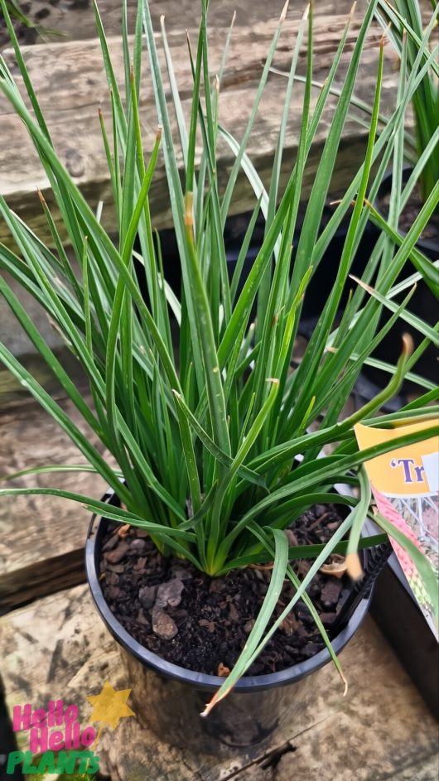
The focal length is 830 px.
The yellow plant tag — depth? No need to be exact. 0.40 meters
